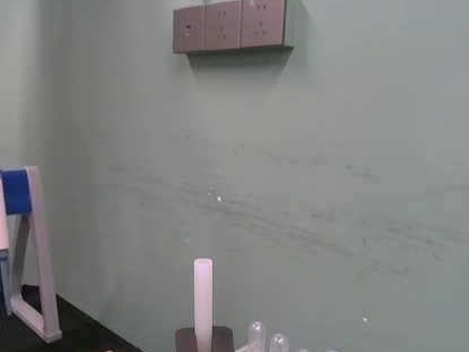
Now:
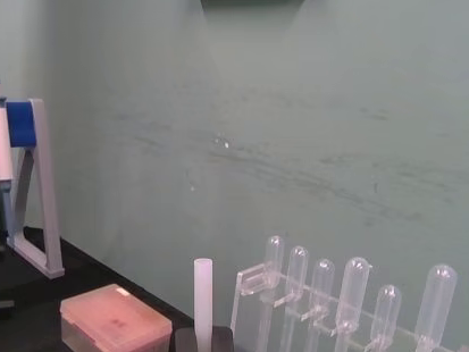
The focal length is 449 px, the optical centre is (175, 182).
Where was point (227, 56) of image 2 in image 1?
[216, 113]
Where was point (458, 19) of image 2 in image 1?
[431, 84]
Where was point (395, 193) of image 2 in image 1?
[384, 248]
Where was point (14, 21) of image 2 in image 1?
[11, 75]
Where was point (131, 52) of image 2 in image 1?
[124, 108]
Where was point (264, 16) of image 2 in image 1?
[249, 76]
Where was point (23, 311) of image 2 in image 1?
out of view
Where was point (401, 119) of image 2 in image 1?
[384, 177]
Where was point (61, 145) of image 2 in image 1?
[59, 196]
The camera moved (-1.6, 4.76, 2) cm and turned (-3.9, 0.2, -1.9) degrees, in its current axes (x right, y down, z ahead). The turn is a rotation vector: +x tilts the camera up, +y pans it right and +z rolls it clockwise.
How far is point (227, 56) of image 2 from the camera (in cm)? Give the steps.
Match in image 1: (216, 113)
Lens distortion: small
Corrected for the turn = (216, 113) rotated by (3.9, -0.2, 1.9) degrees = (218, 83)
Shift in y = 83 - 56 = 27 px
Pixels from centre = 83 - 182 = -99 px
Depth = (focal length * move down - pixels from centre * move ahead) / shift = (449 * 4.76 - (-99) * 2) / 27 = (2137.24 - (-198)) / 27 = 2335.24 / 27 = 86.5 cm
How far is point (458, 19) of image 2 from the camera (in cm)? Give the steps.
Match in image 1: (431, 84)
Lens distortion: small
Corrected for the turn = (431, 84) rotated by (3.9, -0.2, 1.9) degrees = (437, 60)
Shift in y = 60 - 19 = 41 px
Pixels from centre = 60 - 182 = -122 px
Depth = (focal length * move down - pixels from centre * move ahead) / shift = (449 * 4.76 - (-122) * 2) / 41 = (2137.24 - (-244)) / 41 = 2381.24 / 41 = 58.1 cm
